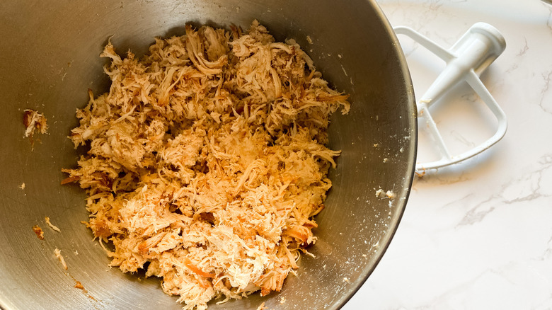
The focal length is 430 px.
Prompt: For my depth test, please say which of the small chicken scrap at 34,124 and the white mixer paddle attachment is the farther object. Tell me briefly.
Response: Farther: the white mixer paddle attachment

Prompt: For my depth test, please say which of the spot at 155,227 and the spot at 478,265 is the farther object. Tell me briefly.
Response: Farther: the spot at 478,265

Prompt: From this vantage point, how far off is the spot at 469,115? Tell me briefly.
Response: Approximately 13.4 inches.

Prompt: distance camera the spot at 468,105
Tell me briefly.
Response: It's 13.4 inches away.

